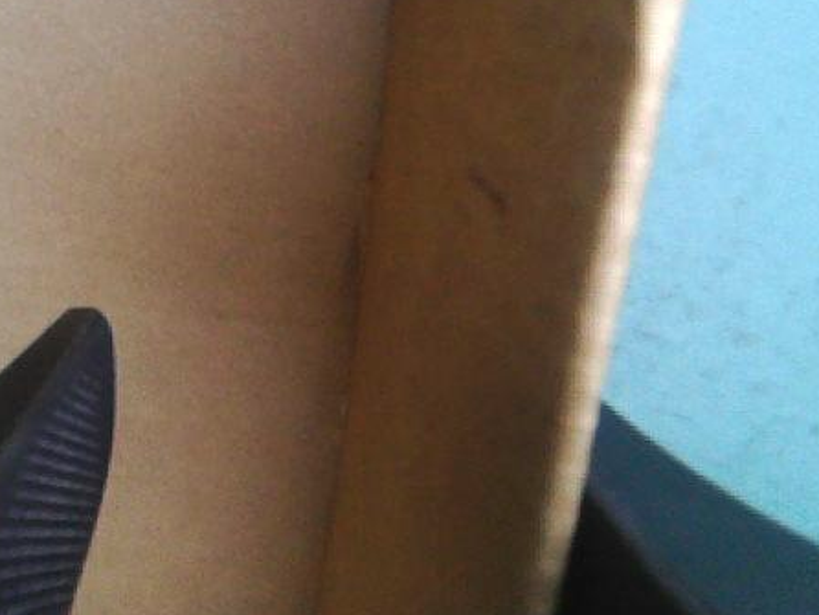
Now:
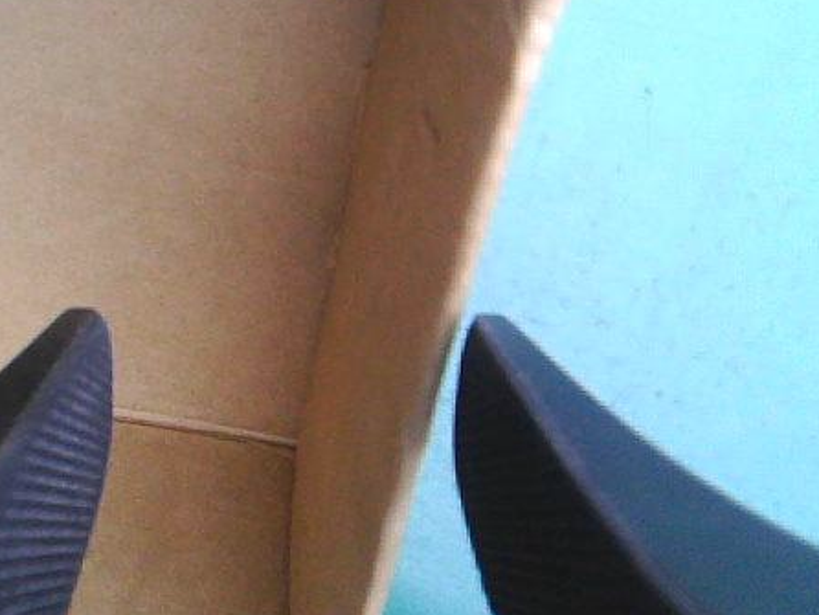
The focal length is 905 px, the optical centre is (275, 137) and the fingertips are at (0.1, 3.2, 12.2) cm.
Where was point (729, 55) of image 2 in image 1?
out of view
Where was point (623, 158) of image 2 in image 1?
[785, 109]
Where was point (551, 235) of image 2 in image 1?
[676, 221]
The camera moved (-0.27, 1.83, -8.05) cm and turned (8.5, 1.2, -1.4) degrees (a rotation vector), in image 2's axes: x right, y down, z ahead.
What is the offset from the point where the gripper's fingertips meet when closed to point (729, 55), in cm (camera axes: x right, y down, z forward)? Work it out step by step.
Match in image 1: out of view, so can't triangulate
Depth ≈ 27.0 cm
Right of the camera ≈ 13.4 cm
Down from the camera ≈ -2.4 cm
Offset = (right, down, depth) − fingertips = (13.4, -2.4, 27.0) − (0.1, 3.2, 12.2) = (13.3, -5.6, 14.8) cm
Is that point where the fingertips would close? no
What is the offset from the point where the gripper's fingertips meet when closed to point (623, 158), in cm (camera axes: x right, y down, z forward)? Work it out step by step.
Match in image 1: (785, 109)
Lens distortion: small
With the camera's turn undone = (785, 109) rotated by (-8.5, -1.2, 1.4) degrees = (763, 256)
Disparity in x = 763 − 623 = 140 px
Pixels from centre = 763 − 275 = 488 px
Depth = (focal length × move right − pixels from centre × move ahead) / disparity = (905 × (-0.27) − 488 × (-8.05)) / 140 = (-244.35 − (-3928.4)) / 140 = 3684.05 / 140 = 26.3 cm
Right of the camera = (x − centre x) × depth / focal length = (623 − 275) × 26.3 / 905 = 10.1 cm
Down from the camera = (y − centre y) × depth / focal length = (158 − 137) × 26.3 / 905 = 0.6 cm
Offset = (right, down, depth) − fingertips = (10.1, 0.6, 26.3) − (0.1, 3.2, 12.2) = (10.0, -2.6, 14.1) cm
Is that point where the fingertips would close? no
